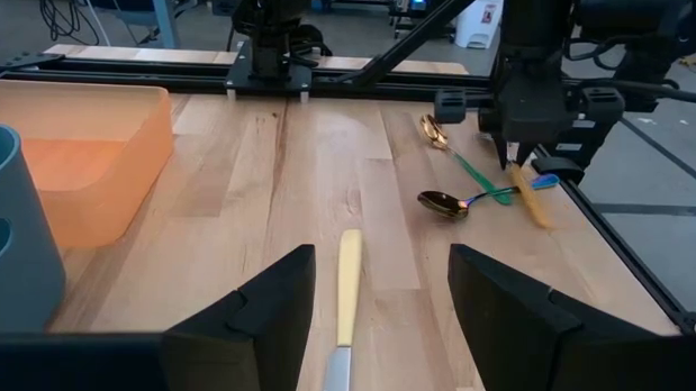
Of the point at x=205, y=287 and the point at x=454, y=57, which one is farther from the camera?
The point at x=454, y=57.
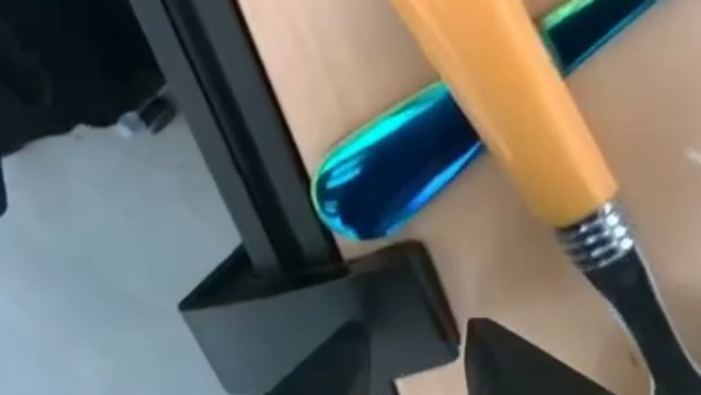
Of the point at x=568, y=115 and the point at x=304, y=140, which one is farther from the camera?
The point at x=304, y=140.
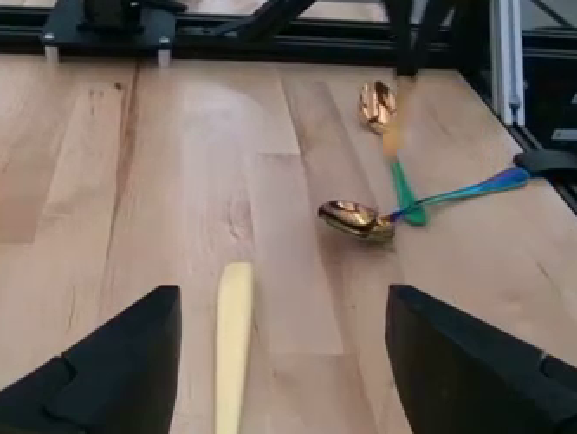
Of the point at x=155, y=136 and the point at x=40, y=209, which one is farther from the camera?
The point at x=155, y=136.
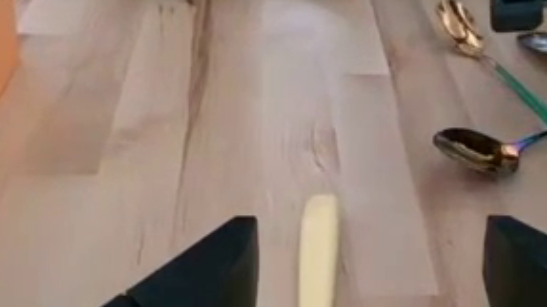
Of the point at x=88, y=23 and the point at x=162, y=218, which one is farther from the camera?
The point at x=88, y=23.
